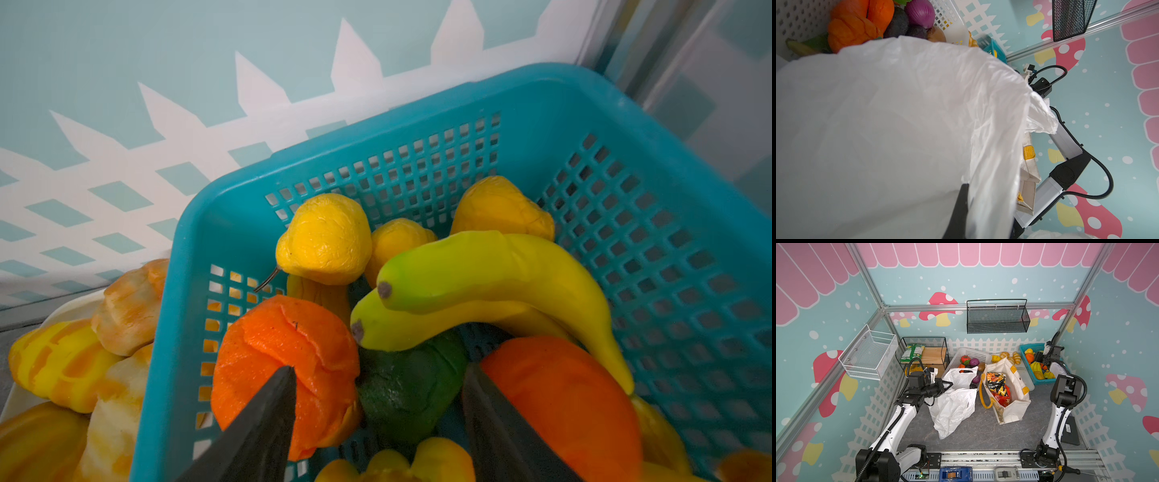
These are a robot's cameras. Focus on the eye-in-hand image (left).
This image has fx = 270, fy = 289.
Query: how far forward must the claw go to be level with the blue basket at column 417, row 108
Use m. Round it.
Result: 0.13
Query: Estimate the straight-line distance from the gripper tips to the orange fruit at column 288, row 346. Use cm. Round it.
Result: 5
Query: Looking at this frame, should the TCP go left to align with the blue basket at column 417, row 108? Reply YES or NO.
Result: NO
